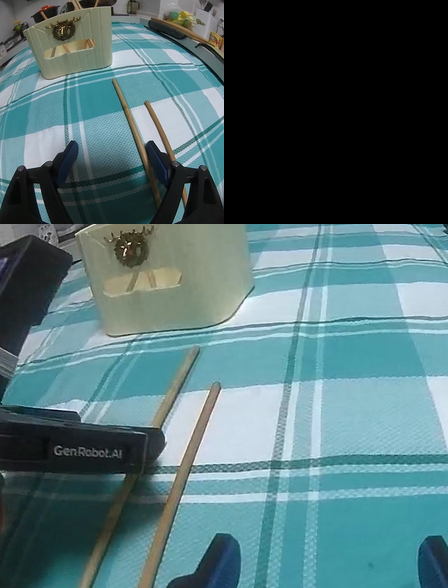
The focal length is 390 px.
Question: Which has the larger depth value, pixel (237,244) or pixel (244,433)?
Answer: Ranking pixel (237,244) and pixel (244,433) by depth, the farther comes out as pixel (237,244).

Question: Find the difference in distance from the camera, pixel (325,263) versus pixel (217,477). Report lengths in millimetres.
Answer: The difference in camera distance, pixel (325,263) minus pixel (217,477), is 246 mm.

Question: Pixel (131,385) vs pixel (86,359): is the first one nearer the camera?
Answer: yes

